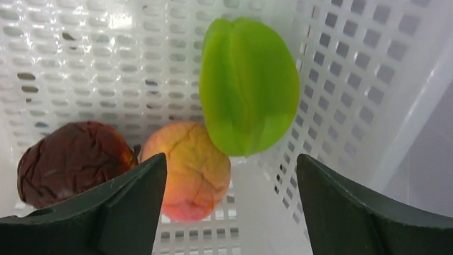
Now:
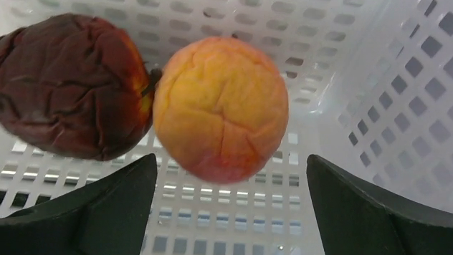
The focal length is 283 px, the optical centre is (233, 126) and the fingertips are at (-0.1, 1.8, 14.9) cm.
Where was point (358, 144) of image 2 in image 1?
[279, 192]
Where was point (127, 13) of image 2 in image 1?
[94, 113]
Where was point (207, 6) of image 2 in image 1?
[148, 101]
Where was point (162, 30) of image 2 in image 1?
[120, 120]
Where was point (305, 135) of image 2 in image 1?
[240, 189]
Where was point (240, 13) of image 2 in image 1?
[171, 102]
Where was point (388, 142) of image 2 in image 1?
[294, 187]
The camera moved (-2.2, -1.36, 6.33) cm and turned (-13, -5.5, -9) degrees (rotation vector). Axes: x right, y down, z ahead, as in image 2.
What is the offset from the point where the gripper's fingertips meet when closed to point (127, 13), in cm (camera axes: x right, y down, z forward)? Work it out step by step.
In image 1: (94, 113)
Lens distortion: small
Corrected for the turn = (94, 113) rotated by (13, 5.5, 9) degrees = (130, 29)
Disparity in y = 29 - 13 = 16 px
Pixels from centre = 29 - 126 = -97 px
Depth = (focal length * move down - pixels from centre * move ahead) / disparity = (283 * (-1.36) - (-97) * 6.33) / 16 = (-384.88 - (-614.01)) / 16 = 229.13 / 16 = 14.3 cm
Right of the camera = (x - centre x) * depth / focal length = (127 - 233) * 14.3 / 283 = -5.4 cm
Down from the camera = (y - centre y) * depth / focal length = (13 - 126) * 14.3 / 283 = -5.7 cm
From the fingertips = (right, down, depth) - fingertips = (-5.4, -5.7, 14.3) - (-0.1, 1.8, 14.9) = (-5.3, -7.5, -0.6) cm
If I closed now, would that point be between the fingertips? no
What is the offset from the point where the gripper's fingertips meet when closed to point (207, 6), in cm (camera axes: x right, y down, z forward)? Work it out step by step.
In image 1: (148, 101)
Lens distortion: small
Corrected for the turn = (148, 101) rotated by (13, 5.5, 9) degrees = (183, 24)
Disparity in x = 183 - 207 = -24 px
Pixels from centre = 183 - 233 = -50 px
Depth = (focal length * move right - pixels from centre * move ahead) / disparity = (283 * (-2.2) - (-50) * 6.33) / (-24) = (-622.6 - (-316.5)) / (-24) = -306.1 / (-24) = 12.8 cm
Right of the camera = (x - centre x) * depth / focal length = (207 - 233) * 12.8 / 283 = -1.2 cm
Down from the camera = (y - centre y) * depth / focal length = (6 - 126) * 12.8 / 283 = -5.4 cm
From the fingertips = (right, down, depth) - fingertips = (-1.2, -5.4, 12.8) - (-0.1, 1.8, 14.9) = (-1.1, -7.2, -2.1) cm
If I closed now, would that point be between the fingertips? no
